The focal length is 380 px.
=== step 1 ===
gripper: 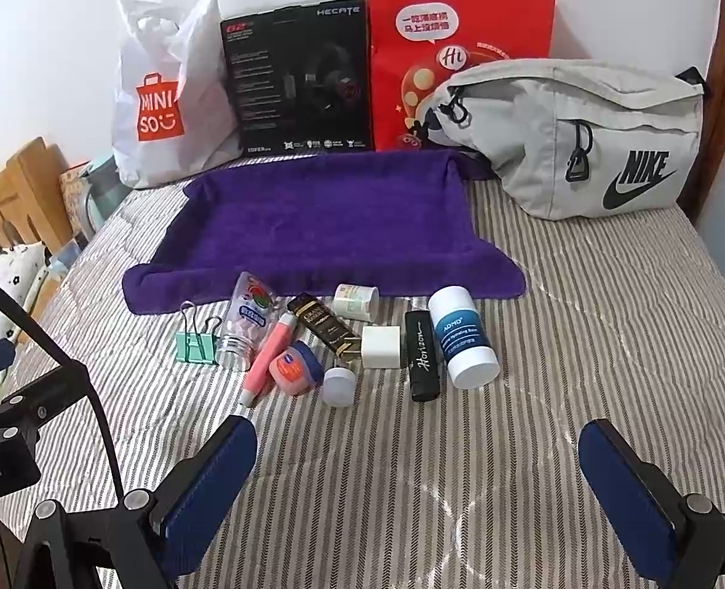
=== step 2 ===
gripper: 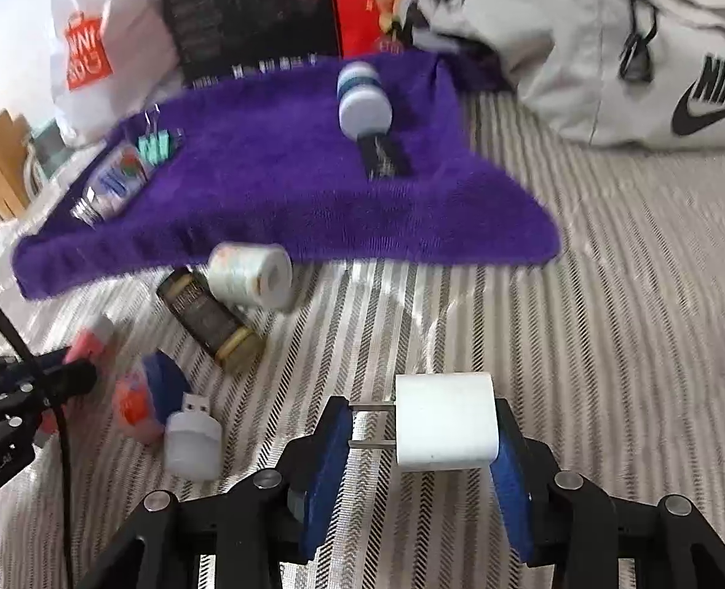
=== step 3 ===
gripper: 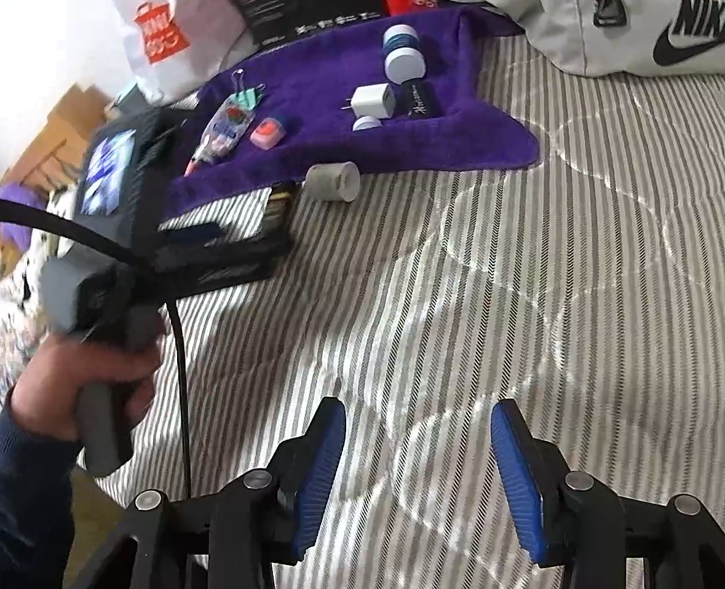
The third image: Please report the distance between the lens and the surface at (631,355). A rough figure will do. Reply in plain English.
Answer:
17 centimeters.
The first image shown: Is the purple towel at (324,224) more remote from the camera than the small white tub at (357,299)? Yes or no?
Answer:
Yes.
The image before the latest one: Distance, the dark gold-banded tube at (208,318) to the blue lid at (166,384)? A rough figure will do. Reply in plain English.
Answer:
Around 4 centimeters, point to point.
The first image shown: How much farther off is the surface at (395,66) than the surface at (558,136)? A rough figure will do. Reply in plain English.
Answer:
The surface at (395,66) is 10 centimeters farther back.
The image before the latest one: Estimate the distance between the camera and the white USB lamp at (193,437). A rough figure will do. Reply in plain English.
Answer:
Somewhere near 13 centimeters.
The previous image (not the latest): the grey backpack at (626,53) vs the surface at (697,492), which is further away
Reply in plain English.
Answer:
That's the grey backpack at (626,53).
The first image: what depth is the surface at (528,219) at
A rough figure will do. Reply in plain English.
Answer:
About 40 centimeters from the camera.
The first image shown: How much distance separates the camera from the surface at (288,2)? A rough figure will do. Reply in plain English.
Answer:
Somewhere near 40 centimeters.
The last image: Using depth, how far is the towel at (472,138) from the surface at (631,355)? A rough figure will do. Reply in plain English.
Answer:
Around 17 centimeters, point to point.
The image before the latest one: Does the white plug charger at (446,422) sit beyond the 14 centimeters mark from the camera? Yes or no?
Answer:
No.
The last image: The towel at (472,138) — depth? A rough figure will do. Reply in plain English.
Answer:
Maybe 23 centimeters.
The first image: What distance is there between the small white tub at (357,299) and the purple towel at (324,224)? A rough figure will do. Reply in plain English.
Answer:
14 centimeters
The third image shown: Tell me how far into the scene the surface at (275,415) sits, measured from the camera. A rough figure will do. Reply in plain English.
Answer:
The camera is 23 centimeters from the surface at (275,415).
